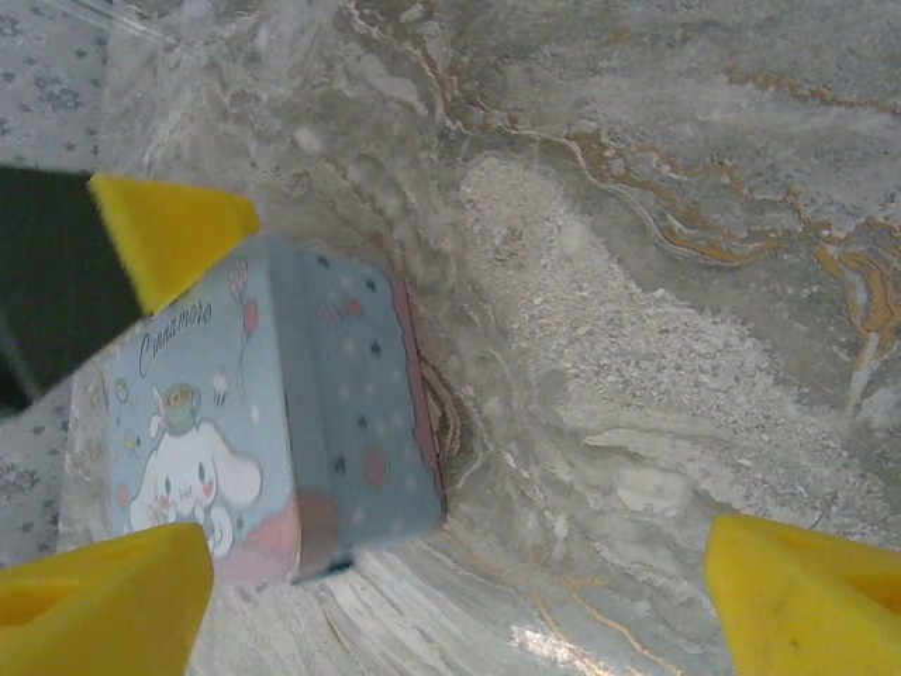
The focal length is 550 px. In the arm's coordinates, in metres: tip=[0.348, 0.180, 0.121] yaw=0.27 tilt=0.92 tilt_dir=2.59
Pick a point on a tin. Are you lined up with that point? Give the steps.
Tin: pixel (283, 410)
Going straight down, the gripper lands at: (684, 492)
Error right in the image ≈ -0.107 m
Error up in the image ≈ 0.029 m
Image right, in the arm's axes = (cos(yaw), sin(yaw)) = (cos(0.27), sin(0.27)) = (0.964, 0.267)
Image up, in the arm's axes = (-sin(yaw), cos(yaw)) = (-0.267, 0.964)
Move = error right × image right + error up × image up = -0.107 × (0.964, 0.267) + 0.029 × (-0.267, 0.964) = (-0.111, -0.001) m
Goal = tip + move = (0.348, 0.180) + (-0.111, -0.001) = (0.237, 0.179) m
Length of the move = √((-0.111)² + (-0.001)²) = 0.111 m
Lined up (within 0.02 m)? 0.111 ≥ 0.02, so no
